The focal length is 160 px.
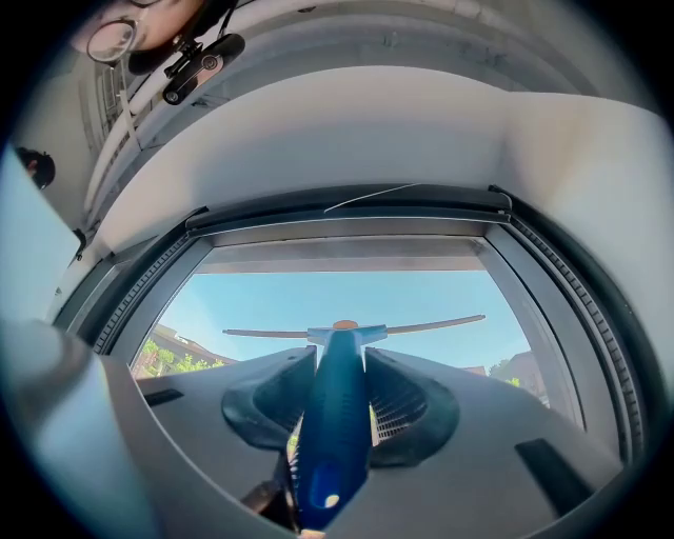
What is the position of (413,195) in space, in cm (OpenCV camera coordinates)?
(13.5, -14.1, 26.2)

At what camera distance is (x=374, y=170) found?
30.4 centimetres

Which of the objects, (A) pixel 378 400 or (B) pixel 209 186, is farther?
(B) pixel 209 186

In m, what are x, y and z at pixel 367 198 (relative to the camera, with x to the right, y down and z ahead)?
(0.047, -0.130, 0.265)

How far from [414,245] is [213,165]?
22.47 inches

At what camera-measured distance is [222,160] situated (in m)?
0.304

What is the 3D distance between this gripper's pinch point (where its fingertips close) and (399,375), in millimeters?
53

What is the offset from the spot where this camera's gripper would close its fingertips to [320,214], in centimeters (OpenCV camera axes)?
(-2.8, -15.6, 16.7)

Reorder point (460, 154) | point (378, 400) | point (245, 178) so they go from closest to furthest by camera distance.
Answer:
point (378, 400), point (460, 154), point (245, 178)

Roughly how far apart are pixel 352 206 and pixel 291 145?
0.671 ft

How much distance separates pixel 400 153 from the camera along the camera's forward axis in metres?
0.272

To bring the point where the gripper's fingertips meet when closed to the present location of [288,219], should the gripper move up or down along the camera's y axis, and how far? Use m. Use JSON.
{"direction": "up", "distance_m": 0.150}

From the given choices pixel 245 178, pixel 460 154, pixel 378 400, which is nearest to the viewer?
pixel 378 400

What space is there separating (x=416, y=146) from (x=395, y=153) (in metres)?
0.046

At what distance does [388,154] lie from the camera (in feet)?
0.911

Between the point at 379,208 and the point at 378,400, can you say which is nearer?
the point at 378,400

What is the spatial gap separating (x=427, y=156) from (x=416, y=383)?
387 mm

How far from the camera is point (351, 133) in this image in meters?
0.259

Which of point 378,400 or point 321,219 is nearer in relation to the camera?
point 378,400

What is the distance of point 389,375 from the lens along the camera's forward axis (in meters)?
0.075

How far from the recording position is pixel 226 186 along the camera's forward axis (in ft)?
1.162

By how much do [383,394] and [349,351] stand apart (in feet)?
0.132

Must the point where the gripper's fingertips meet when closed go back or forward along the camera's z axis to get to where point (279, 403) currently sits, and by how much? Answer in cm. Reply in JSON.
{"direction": "back", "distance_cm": 4.3}

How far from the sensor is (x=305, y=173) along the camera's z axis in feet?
1.062

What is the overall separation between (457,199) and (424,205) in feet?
0.250

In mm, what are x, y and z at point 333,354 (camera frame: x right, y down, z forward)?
(-5, 60, 108)

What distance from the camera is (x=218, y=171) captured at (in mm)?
324
